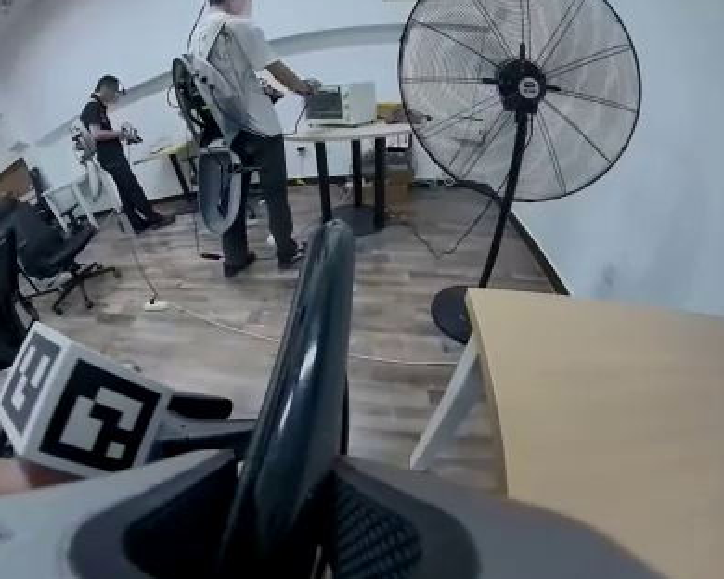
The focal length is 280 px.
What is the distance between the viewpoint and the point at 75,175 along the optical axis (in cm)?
251.8

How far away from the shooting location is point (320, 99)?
66.91 inches

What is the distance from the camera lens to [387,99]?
8.142ft

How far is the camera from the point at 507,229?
7.495ft

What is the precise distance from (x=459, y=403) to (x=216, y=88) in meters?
1.514

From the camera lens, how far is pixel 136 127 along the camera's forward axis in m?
2.365

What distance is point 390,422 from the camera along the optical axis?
41.93 inches

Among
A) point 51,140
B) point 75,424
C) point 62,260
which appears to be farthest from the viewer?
point 51,140

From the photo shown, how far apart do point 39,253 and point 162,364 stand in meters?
1.537

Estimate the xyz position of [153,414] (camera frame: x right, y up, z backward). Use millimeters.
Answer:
(-110, -68, -113)

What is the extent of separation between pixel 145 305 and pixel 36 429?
6.467 ft

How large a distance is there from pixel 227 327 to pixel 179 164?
245.6 cm

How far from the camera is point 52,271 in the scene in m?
1.298

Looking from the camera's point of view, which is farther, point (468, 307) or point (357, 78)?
point (357, 78)

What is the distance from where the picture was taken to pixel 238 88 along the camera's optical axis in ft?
3.578

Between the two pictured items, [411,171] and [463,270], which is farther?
[411,171]

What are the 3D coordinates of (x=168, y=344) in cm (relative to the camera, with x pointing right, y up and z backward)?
(-107.0, -29.7, -128.8)

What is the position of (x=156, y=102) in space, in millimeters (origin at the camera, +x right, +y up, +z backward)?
(-2064, 2172, -2260)

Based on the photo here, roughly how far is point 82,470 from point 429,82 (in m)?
1.146

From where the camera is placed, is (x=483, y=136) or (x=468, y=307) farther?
(x=483, y=136)

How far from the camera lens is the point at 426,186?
290.6 cm

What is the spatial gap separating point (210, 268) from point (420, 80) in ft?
5.663

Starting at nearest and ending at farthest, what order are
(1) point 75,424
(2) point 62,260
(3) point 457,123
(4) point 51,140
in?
(1) point 75,424
(3) point 457,123
(2) point 62,260
(4) point 51,140
